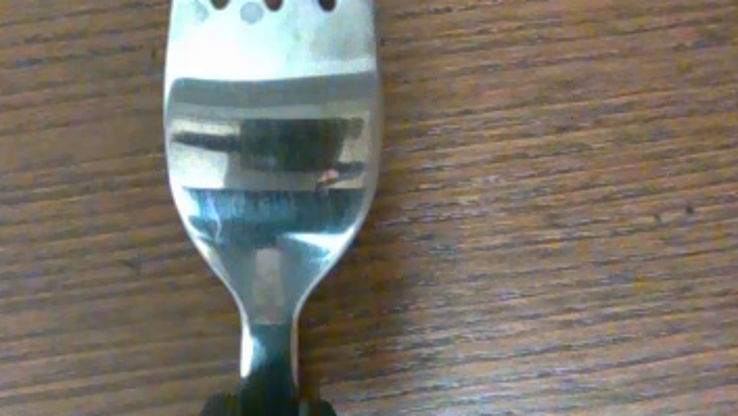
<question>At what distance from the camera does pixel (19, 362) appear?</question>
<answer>Close to 9.3 cm.</answer>
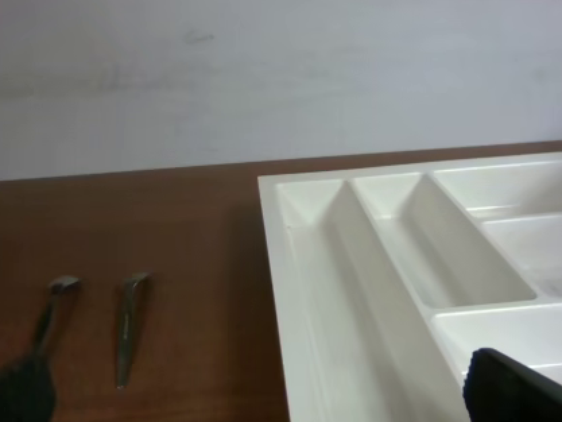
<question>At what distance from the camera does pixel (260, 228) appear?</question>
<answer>Close to 46.3 cm.</answer>
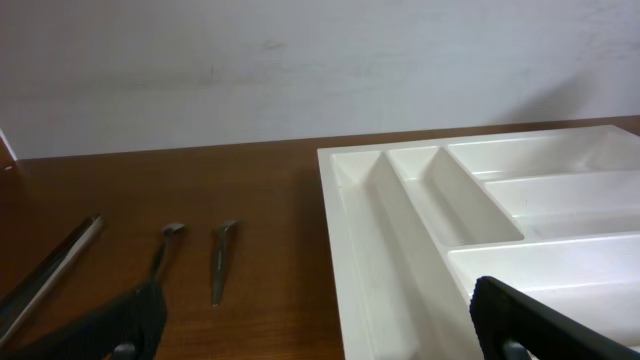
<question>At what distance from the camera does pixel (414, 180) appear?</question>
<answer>Close to 46.5 cm.</answer>
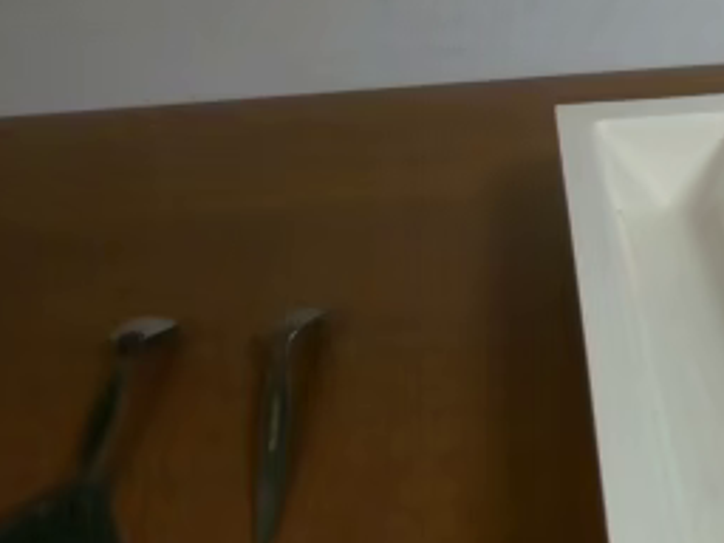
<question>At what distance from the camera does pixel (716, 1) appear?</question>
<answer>Close to 55.4 cm.</answer>
